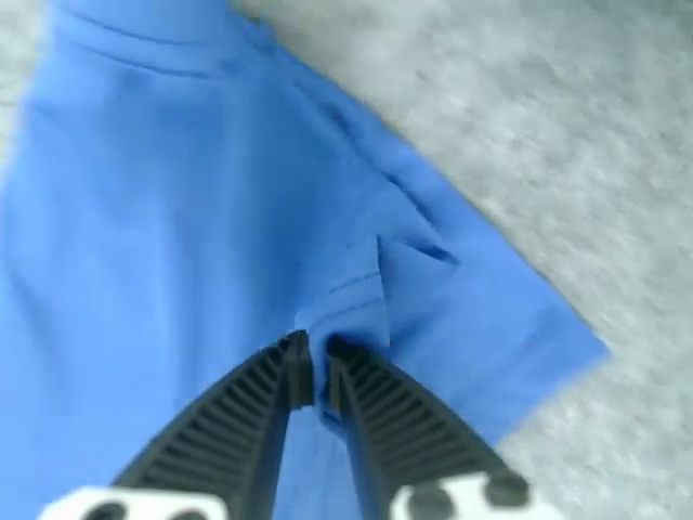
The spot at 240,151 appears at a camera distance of 166 mm.
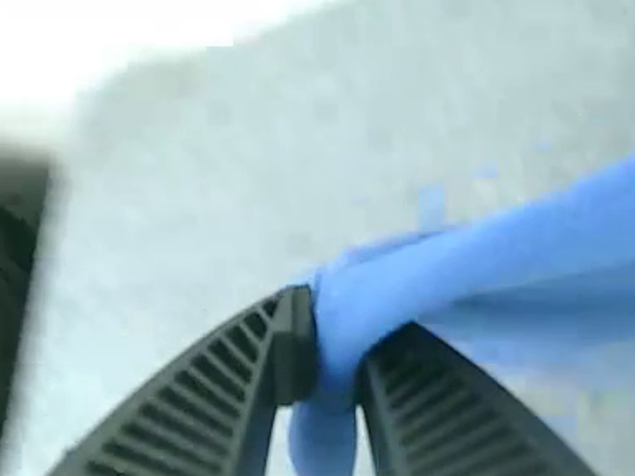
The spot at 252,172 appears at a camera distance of 529 mm.
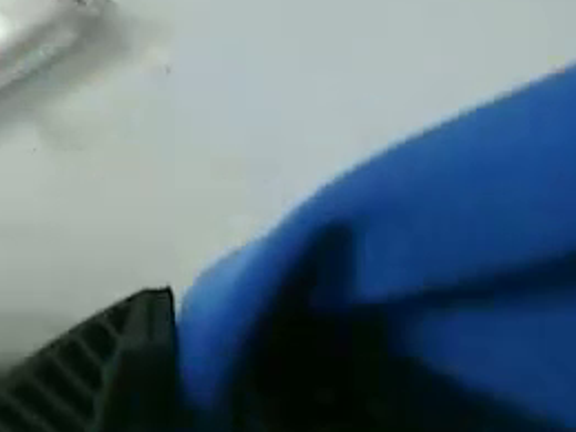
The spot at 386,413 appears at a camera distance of 110 mm.
